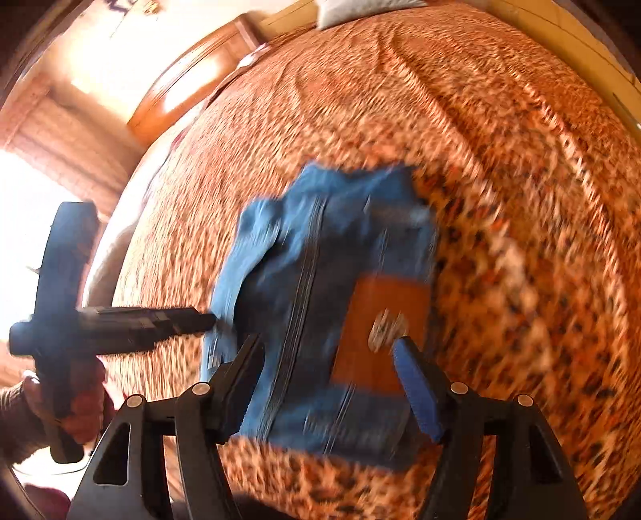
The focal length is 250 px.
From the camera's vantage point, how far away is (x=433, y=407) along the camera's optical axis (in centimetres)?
6.7

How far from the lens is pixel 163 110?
158.4cm

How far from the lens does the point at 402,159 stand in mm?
270

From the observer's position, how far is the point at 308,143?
37.0cm

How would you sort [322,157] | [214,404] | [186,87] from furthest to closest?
[186,87]
[322,157]
[214,404]

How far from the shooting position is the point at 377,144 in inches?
11.79

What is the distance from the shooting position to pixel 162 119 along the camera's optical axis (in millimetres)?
1678

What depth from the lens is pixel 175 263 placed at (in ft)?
1.411

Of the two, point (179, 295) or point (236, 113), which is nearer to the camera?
point (179, 295)

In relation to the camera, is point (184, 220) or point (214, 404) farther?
point (184, 220)

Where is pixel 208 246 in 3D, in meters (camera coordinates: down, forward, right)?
(-0.047, 0.389, -0.204)

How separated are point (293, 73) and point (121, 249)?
0.839 metres

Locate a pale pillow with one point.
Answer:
[360, 10]

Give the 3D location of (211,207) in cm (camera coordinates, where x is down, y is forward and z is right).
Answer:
(-13.1, 43.5, -22.8)

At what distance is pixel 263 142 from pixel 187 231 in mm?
241

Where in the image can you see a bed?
[500,168]

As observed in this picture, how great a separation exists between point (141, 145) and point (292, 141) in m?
2.838

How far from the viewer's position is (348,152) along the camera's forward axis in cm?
32.0

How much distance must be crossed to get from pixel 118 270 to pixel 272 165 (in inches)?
28.02
